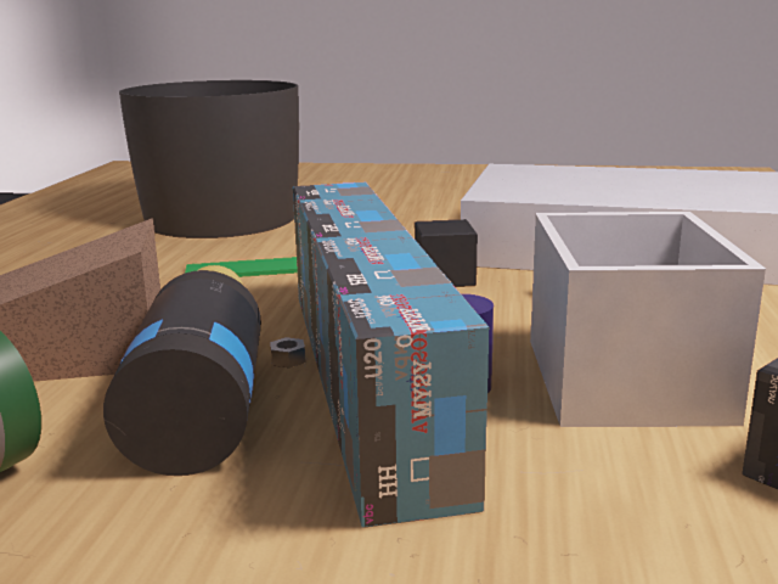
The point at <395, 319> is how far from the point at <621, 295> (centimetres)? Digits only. 10.2
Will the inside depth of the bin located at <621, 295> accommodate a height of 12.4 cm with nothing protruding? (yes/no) No.
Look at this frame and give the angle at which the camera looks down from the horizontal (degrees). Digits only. 19
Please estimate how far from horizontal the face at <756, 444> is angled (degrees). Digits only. 90
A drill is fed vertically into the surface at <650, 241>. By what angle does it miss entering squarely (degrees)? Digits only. 90
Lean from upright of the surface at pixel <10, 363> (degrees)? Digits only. 37
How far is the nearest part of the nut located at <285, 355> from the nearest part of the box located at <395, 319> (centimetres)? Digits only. 0.5
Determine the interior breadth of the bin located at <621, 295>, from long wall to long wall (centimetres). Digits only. 6.5
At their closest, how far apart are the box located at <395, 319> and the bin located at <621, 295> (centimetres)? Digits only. 4.8
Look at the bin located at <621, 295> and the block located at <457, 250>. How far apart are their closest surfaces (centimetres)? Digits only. 8.8
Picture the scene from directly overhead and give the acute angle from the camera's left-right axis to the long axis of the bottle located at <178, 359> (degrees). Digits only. 85
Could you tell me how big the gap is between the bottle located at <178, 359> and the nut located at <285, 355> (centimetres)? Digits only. 0.9
